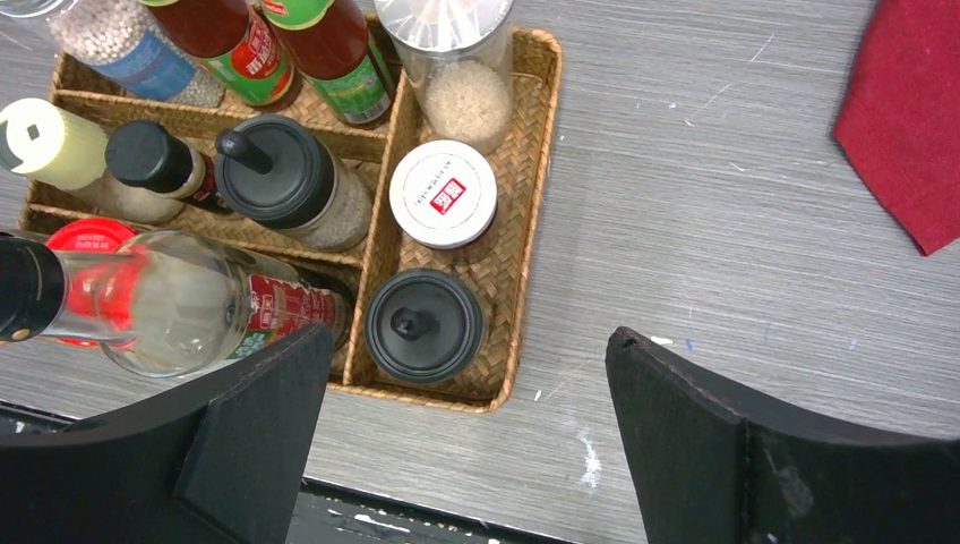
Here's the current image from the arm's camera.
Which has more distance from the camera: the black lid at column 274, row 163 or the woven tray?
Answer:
woven tray
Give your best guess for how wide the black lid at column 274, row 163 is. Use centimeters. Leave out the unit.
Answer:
6.6
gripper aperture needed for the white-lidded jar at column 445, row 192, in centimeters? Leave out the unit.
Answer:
6.1
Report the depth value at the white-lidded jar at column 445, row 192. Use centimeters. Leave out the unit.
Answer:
27.7
